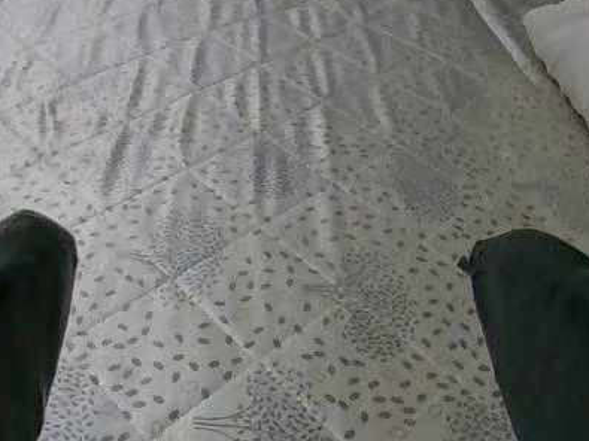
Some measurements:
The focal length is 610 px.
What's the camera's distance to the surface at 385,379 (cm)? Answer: 46 cm
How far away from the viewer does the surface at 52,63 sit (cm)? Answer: 69 cm
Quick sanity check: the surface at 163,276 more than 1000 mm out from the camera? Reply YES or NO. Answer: NO
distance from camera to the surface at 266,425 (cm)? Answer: 42 cm
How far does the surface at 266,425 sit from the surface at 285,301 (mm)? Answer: 108 mm
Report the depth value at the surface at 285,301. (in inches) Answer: 20 in
